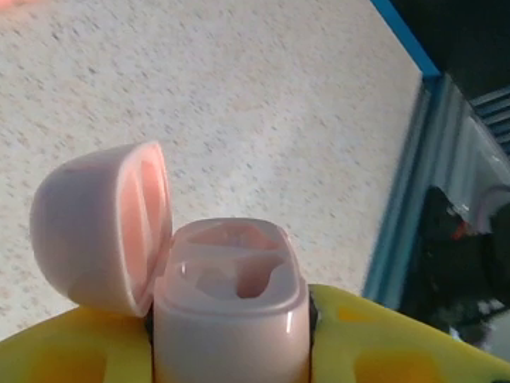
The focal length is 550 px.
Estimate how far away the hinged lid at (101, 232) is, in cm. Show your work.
Actual size: about 2.2 cm
Endpoints: (101, 151), (101, 308)
Apparent size = 308 - 151 = 157 px
Distance from the camera = focal length * actual size / apparent size = 550 * 2.2 / 157 = 7.7 cm
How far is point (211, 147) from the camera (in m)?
0.409
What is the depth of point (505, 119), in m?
0.763
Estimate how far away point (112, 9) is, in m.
0.390
